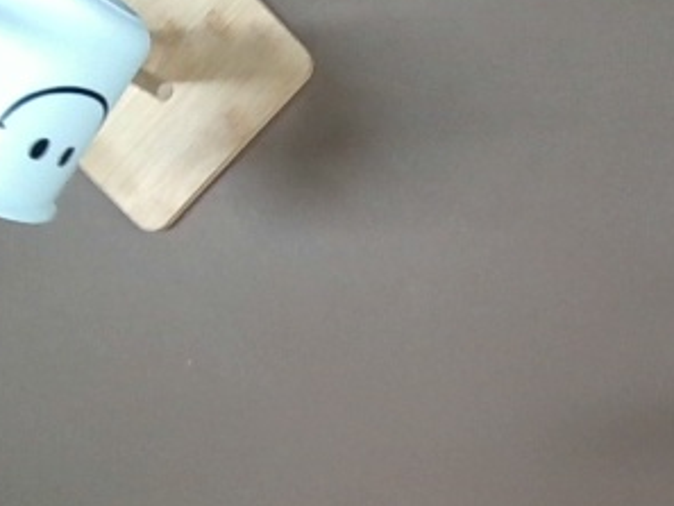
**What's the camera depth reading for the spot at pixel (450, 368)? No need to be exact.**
588 mm

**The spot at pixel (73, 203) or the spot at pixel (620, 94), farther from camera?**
The spot at pixel (73, 203)

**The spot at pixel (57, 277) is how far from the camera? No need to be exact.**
647 mm

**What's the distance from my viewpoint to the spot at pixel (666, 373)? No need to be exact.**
556 mm

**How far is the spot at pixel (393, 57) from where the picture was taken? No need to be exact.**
588 mm

